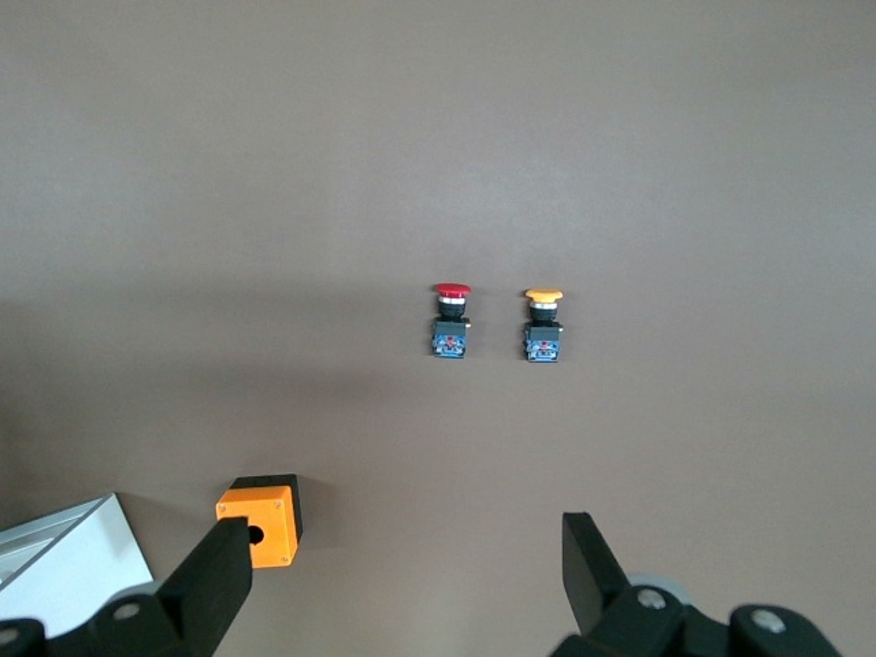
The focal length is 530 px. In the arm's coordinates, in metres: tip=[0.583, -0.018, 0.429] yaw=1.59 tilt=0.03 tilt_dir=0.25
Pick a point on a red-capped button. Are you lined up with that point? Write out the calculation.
Red-capped button: at (455, 290)
Going straight down, the gripper lands at: (425, 328)
Offset right in the image ≈ 0.033 m
Offset up in the image ≈ 0.043 m
Image right, in the arm's axes = (cos(yaw), sin(yaw)) = (cos(1.59), sin(1.59)) = (-0.019, 1.000)
Image up, in the arm's axes = (-sin(yaw), cos(yaw)) = (-1.000, -0.019)
Move = offset right × image right + offset up × image up = 0.033 × (-0.019, 1.000) + 0.043 × (-1.000, -0.019) = (-0.044, 0.032) m
Target = tip + move = (0.583, -0.018) + (-0.044, 0.032) = (0.539, 0.014) m
Distance to move = √((-0.044)² + 0.032²) = 0.054 m
Lined up (within 0.02 m)? 0.054 ≥ 0.02, so no
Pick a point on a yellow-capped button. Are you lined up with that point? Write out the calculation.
Yellow-capped button: at (542, 294)
Going straight down, the gripper lands at: (425, 328)
Offset right in the image ≈ 0.126 m
Offset up in the image ≈ 0.038 m
Image right, in the arm's axes = (cos(yaw), sin(yaw)) = (cos(1.59), sin(1.59)) = (-0.019, 1.000)
Image up, in the arm's axes = (-sin(yaw), cos(yaw)) = (-1.000, -0.019)
Move = offset right × image right + offset up × image up = 0.126 × (-0.019, 1.000) + 0.038 × (-1.000, -0.019) = (-0.040, 0.125) m
Target = tip + move = (0.583, -0.018) + (-0.040, 0.125) = (0.543, 0.107) m
Distance to move = √((-0.040)² + 0.125²) = 0.131 m
Lined up (within 0.02 m)? 0.131 ≥ 0.02, so no
